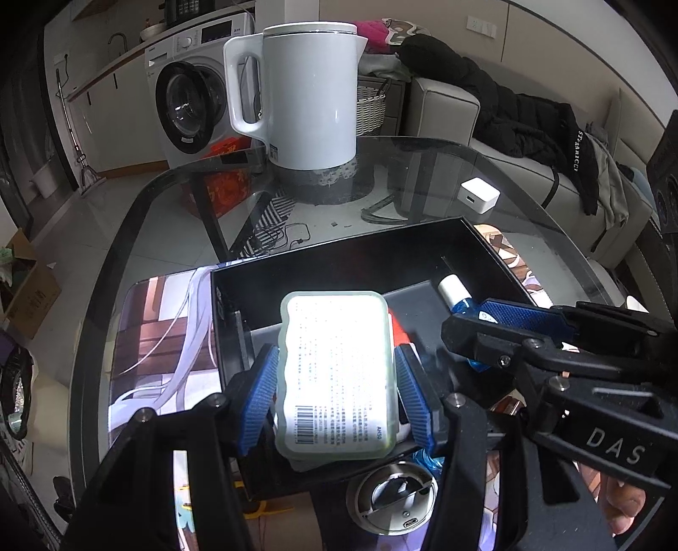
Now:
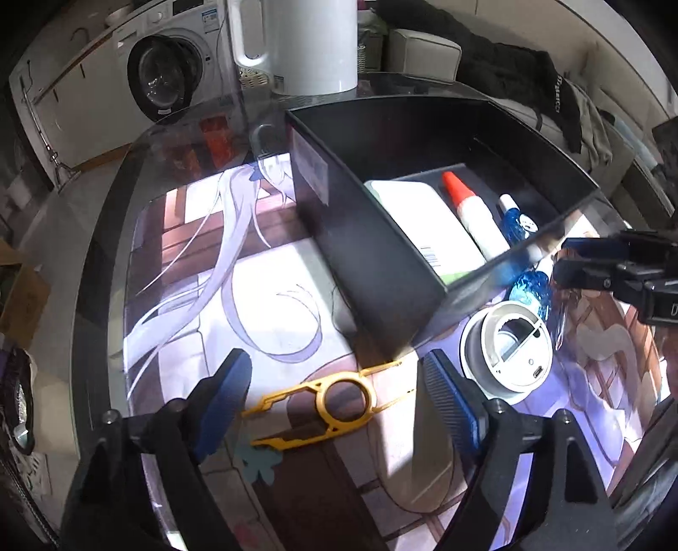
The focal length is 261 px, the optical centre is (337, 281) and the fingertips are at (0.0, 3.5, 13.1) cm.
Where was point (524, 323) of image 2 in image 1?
[413, 481]
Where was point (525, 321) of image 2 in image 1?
[414, 479]
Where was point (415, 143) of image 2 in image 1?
[377, 268]
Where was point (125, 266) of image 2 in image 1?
[113, 345]
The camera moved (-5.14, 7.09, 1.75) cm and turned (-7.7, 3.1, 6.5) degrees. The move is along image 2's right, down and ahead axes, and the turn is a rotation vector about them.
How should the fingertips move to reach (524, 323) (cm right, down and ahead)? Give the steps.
Same point in image 1: (413, 481)
Lens distortion: too large to triangulate
Depth by eye: about 11.3 cm
Right of the camera: about 10.1 cm
Down from the camera: about 2.3 cm
Offset = (right, down, depth) - fingertips = (10.1, 2.3, 11.3) - (0.0, 3.5, 13.1) = (10.1, -1.2, -1.8) cm
Between the fingers? no
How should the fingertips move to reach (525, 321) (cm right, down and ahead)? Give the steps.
Same point in image 1: (414, 479)
Lens distortion: too large to triangulate
Depth by eye: about 11.3 cm
Right of the camera: about 10.1 cm
Down from the camera: about 2.1 cm
Offset = (right, down, depth) - fingertips = (10.1, 2.1, 11.3) - (0.0, 3.5, 13.1) = (10.1, -1.4, -1.8) cm
Between the fingers? no
